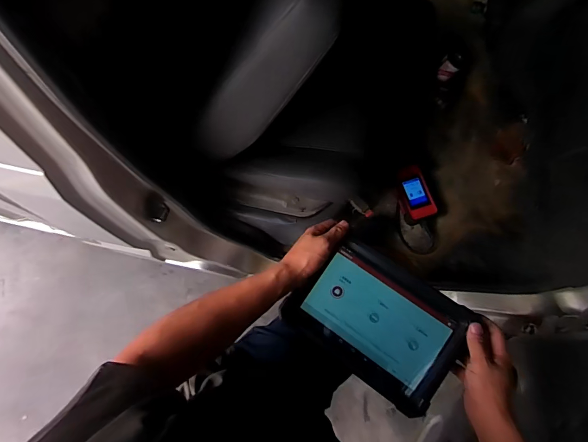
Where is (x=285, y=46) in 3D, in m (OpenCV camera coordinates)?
(-0.012, -0.234, 0.487)

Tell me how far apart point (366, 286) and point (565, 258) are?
391 mm

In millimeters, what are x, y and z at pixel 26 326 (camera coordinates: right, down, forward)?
(-1251, 493, 1696)

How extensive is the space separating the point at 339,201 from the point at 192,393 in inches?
24.20

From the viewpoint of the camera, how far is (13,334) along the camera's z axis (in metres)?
1.675

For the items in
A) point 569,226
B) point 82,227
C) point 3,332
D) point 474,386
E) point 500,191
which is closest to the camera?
point 474,386

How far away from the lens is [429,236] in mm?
1191

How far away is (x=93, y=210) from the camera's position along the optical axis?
0.651 m

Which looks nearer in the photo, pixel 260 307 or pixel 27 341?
pixel 260 307

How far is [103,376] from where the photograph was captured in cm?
38.0

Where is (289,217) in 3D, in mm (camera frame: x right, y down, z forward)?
(-13, -10, 995)

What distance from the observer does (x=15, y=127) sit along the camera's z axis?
18.47 inches

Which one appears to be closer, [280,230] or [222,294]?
[222,294]

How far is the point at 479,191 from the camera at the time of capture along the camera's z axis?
1.229 m

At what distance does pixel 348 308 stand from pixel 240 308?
0.187 meters

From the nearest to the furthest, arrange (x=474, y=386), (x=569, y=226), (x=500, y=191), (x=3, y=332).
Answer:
1. (x=474, y=386)
2. (x=569, y=226)
3. (x=500, y=191)
4. (x=3, y=332)

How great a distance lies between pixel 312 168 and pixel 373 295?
447mm

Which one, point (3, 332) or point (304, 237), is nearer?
point (304, 237)

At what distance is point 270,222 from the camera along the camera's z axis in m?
1.016

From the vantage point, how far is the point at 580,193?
59.2cm

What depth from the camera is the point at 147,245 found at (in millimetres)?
895

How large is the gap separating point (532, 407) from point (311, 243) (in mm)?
594

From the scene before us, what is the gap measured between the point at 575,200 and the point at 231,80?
1.946 feet
